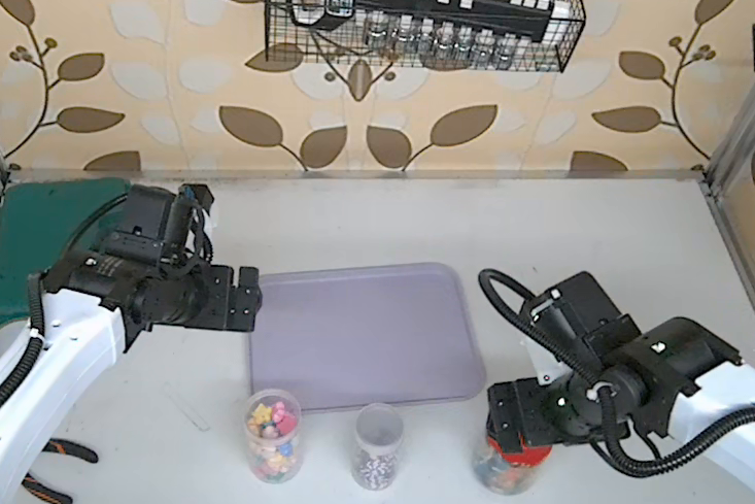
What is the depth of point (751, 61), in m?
0.903
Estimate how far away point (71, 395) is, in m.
0.537
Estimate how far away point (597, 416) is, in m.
0.645
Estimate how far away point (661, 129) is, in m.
1.190
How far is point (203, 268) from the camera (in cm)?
73.0
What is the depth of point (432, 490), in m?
0.903
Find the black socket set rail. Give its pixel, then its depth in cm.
(413, 9), 86.8 cm
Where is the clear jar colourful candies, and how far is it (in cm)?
(273, 416), 86.7 cm
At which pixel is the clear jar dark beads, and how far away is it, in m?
(377, 434), 0.865 m
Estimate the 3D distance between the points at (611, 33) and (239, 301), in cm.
67.0
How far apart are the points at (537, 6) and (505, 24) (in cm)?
3.8
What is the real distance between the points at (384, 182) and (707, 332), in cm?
70.7
